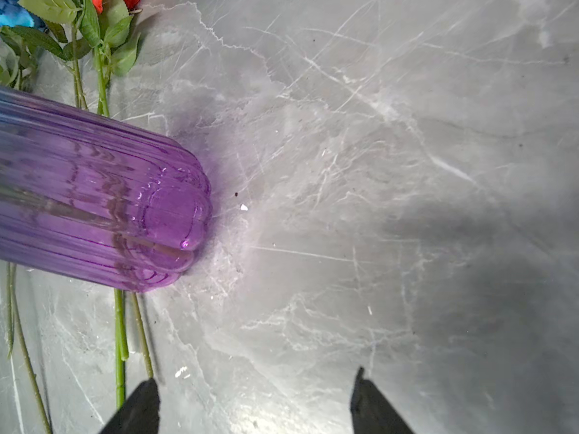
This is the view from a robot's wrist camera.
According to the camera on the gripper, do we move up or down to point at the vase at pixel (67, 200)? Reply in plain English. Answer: In the camera picture, the jaws need to travel toward the vase at pixel (67, 200) by going up.
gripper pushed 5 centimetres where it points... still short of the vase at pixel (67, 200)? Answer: yes
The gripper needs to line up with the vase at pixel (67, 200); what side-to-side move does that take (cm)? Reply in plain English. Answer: To be in line with the vase at pixel (67, 200), the fingertips should slide 9.7 centimetres left.
